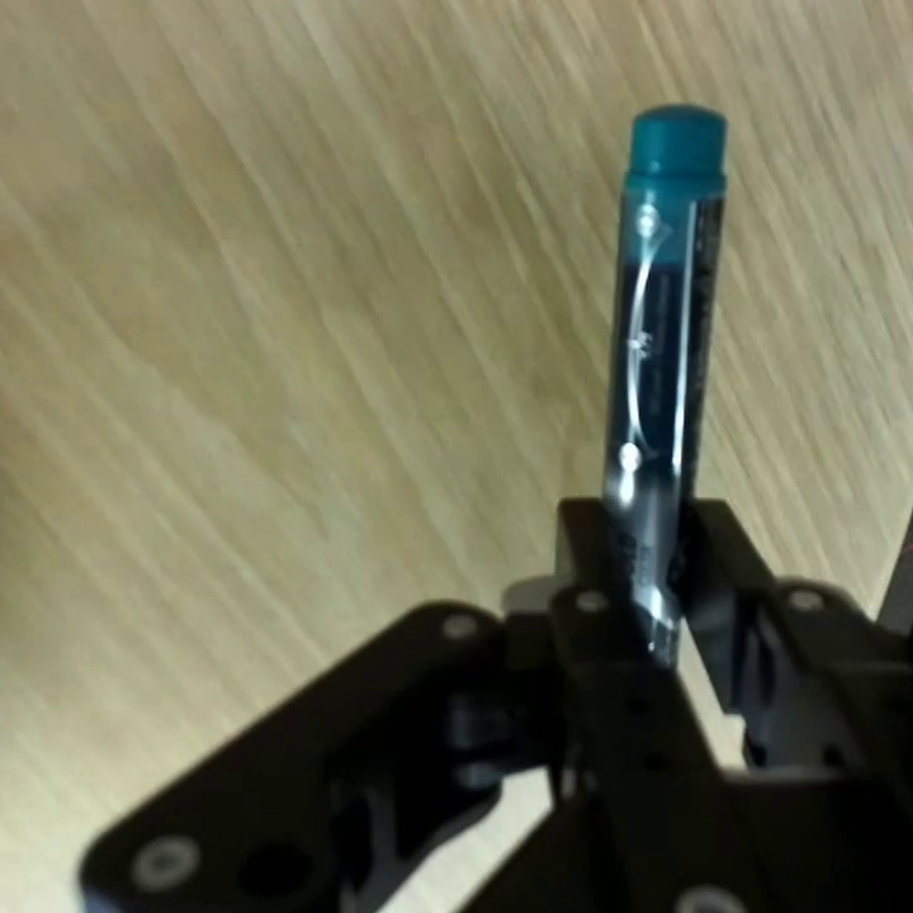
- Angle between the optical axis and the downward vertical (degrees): 26°
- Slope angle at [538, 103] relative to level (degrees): 0°
